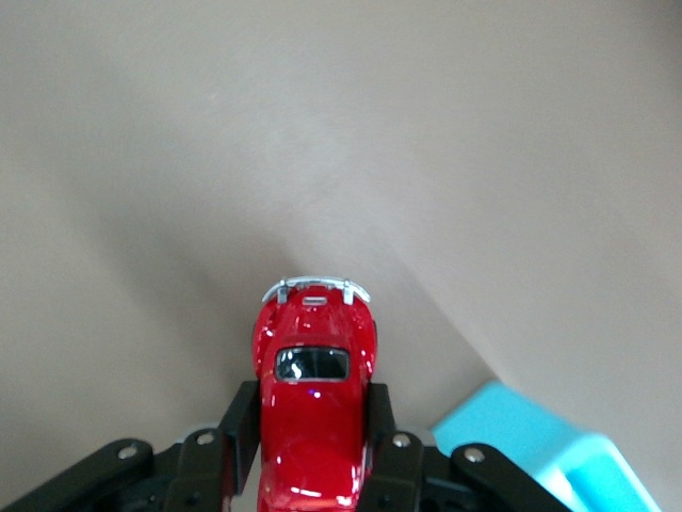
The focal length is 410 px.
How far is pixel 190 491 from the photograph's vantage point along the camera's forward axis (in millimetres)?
90

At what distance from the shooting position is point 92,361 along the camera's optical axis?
10.34 inches

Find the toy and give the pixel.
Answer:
[312, 395]

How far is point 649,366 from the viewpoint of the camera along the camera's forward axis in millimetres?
319

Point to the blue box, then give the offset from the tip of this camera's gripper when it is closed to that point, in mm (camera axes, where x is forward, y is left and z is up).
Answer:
(533, 442), offset (57, -113, -40)

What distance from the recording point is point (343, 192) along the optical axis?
0.899 feet

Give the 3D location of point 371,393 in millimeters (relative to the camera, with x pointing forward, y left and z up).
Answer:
(146, -10, -48)

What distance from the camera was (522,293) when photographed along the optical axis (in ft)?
0.979

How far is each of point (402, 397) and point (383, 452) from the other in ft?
0.625

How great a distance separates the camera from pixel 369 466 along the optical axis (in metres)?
0.135

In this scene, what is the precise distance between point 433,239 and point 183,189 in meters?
0.168

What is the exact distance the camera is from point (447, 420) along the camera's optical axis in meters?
0.291

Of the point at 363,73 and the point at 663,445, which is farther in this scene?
the point at 663,445

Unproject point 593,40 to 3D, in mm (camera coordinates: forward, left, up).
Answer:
(288, -176, 154)

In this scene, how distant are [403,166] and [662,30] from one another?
0.216 meters

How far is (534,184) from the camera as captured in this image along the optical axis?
29.2 cm

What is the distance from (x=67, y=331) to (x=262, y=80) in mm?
201

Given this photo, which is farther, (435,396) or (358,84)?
(435,396)
